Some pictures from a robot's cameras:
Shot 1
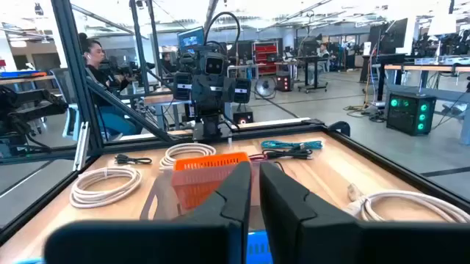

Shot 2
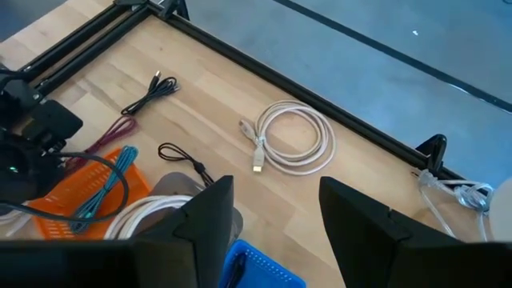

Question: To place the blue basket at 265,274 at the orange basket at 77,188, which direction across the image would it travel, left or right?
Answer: left

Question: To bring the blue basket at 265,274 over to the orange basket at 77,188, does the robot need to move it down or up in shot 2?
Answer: up

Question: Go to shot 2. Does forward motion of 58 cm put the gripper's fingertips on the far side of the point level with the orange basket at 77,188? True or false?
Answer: true

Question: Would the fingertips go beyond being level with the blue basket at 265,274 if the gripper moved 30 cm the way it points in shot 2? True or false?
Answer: true

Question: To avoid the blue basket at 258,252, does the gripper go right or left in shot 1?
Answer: left

